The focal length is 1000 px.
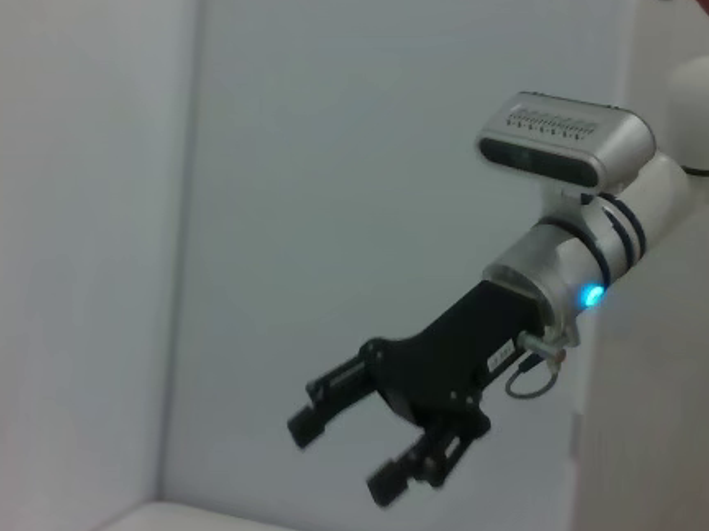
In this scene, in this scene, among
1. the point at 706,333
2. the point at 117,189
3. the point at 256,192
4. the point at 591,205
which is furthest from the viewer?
the point at 706,333

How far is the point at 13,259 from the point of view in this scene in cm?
69.1

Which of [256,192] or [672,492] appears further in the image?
[672,492]

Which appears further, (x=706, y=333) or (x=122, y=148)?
(x=706, y=333)

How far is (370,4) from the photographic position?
2.992 feet

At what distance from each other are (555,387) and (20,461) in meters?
0.455

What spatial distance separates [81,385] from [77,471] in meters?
0.073

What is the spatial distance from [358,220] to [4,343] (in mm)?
353

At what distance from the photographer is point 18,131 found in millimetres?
682

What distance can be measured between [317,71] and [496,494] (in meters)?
0.419

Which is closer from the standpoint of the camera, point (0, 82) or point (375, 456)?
point (0, 82)

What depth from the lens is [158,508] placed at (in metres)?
0.947

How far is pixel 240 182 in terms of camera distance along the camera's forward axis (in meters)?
0.951

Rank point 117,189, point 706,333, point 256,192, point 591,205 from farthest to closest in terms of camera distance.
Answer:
point 706,333 → point 256,192 → point 117,189 → point 591,205

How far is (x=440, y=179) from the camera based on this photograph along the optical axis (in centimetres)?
90.2

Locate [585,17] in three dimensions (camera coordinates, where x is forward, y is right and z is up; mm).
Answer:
(867, 196, 212)

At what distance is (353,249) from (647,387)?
1000 mm

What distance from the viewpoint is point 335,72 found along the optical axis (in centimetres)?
92.3

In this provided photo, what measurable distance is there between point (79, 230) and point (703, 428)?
51.47 inches

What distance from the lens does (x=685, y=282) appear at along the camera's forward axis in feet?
5.770

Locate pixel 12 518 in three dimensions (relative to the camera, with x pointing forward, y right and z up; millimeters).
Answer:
(729, -251, -187)

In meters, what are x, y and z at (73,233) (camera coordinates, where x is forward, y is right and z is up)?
(0.767, -0.218, 0.025)

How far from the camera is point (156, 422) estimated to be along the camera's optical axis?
959 mm
